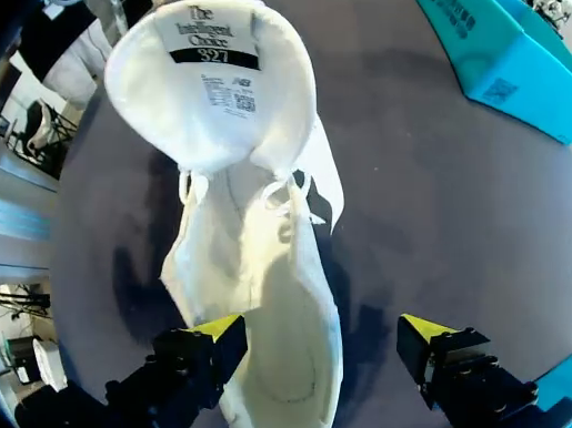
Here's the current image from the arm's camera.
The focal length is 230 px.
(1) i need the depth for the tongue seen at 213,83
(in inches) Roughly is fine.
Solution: 3 inches
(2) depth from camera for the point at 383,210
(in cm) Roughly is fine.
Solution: 20 centimeters
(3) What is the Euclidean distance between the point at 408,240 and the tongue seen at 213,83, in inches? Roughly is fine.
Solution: 7 inches
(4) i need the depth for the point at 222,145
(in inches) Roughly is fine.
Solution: 4 inches
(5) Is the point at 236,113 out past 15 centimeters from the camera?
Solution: No
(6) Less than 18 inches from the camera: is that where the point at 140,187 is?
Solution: Yes
